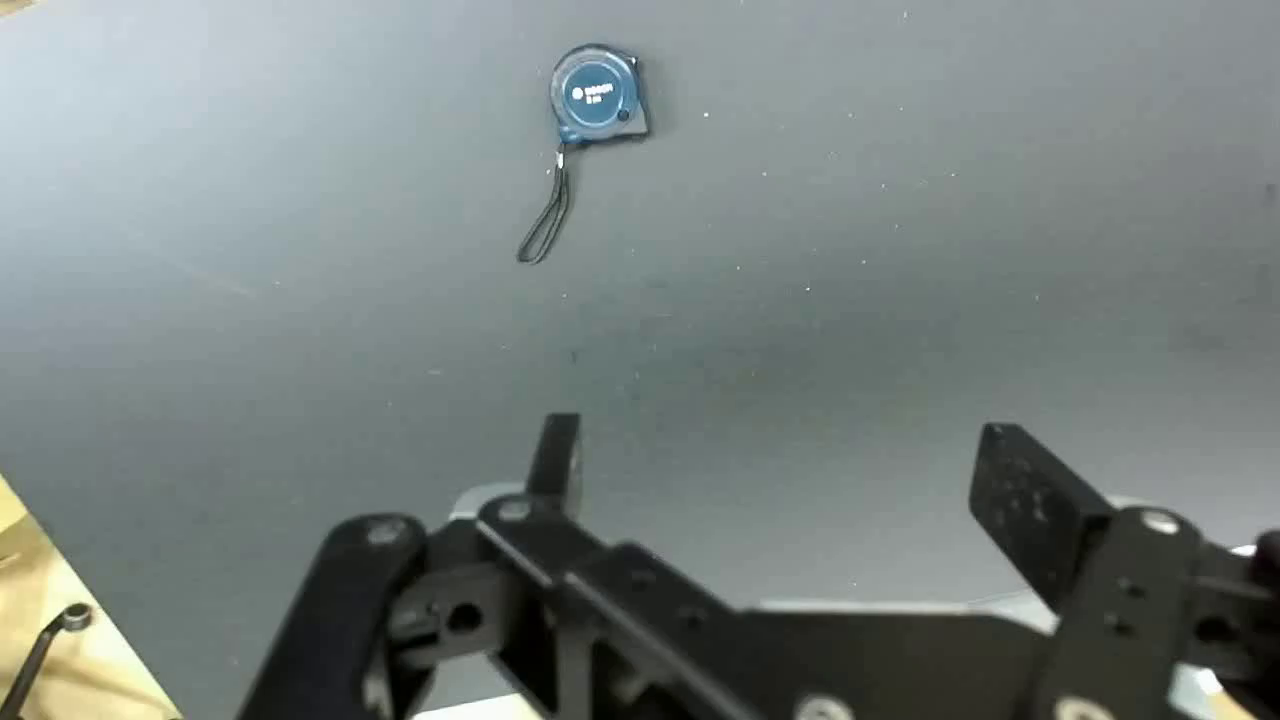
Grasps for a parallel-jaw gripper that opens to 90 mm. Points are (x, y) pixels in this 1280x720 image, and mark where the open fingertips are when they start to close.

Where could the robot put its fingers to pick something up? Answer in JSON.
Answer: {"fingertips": [[542, 100], [655, 82]]}

